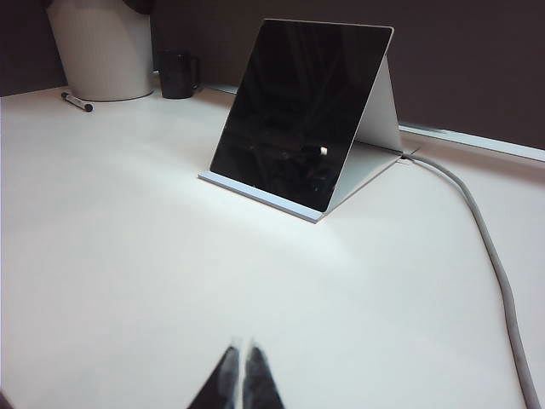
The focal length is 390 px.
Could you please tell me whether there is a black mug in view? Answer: Yes, there is.
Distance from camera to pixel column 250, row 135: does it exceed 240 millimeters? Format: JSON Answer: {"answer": true}
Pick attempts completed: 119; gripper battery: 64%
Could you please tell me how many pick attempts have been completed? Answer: 119 pick attempts
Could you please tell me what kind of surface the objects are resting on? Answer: They are resting on a smooth white tabletop.
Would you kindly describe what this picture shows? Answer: A dark-screened tablet-like device stands tilted on a white surface with a grey cable beside it, while a black mug, a marker and a large white container sit further back, and the tips of a gripper show at the bottom.
